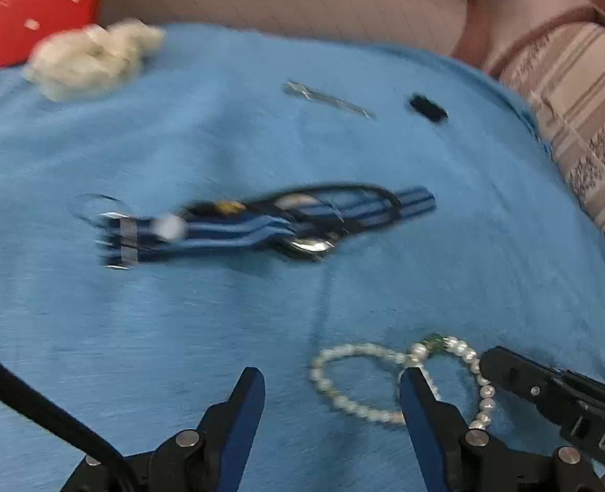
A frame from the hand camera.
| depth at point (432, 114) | 29.6 cm |
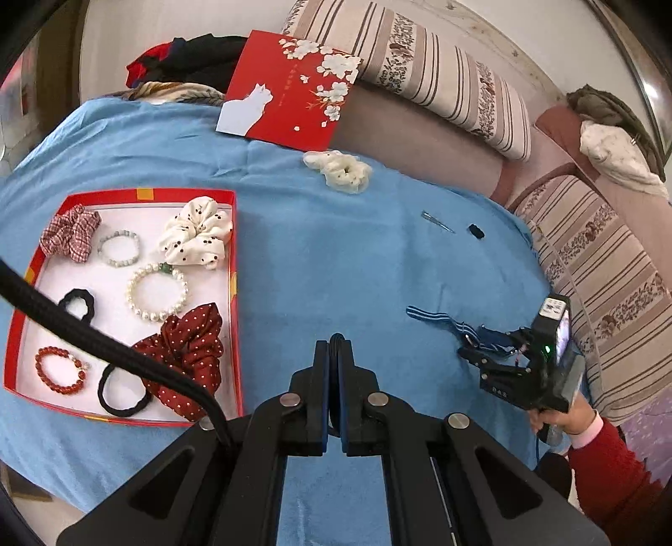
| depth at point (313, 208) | 36.6 cm |
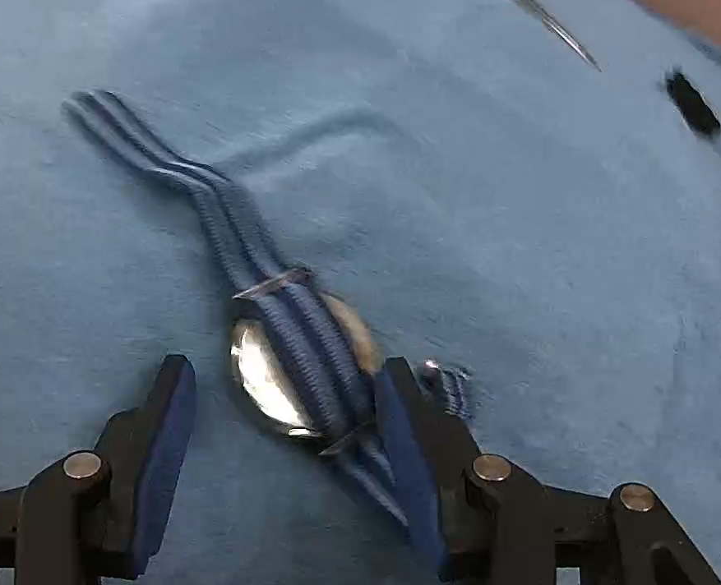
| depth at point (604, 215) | 19.0 cm |
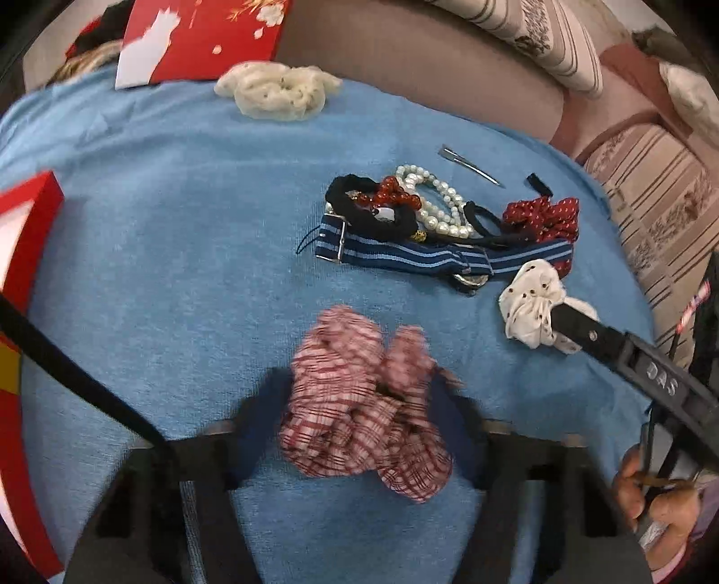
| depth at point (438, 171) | 22.9 cm |
